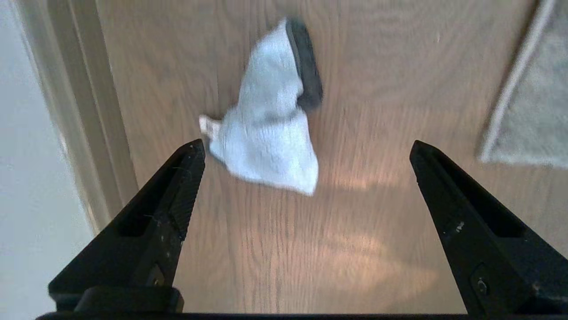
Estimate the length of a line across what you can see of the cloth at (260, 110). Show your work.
Actual size ~ 14.7 cm
Endpoints: (256, 182), (265, 35)
Size in pixels = sqrt((265 - 256)**2 + (182 - 35)**2) = 147 px
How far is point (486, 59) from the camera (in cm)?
25.7
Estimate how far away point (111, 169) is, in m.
0.323
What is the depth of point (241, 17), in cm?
26.0
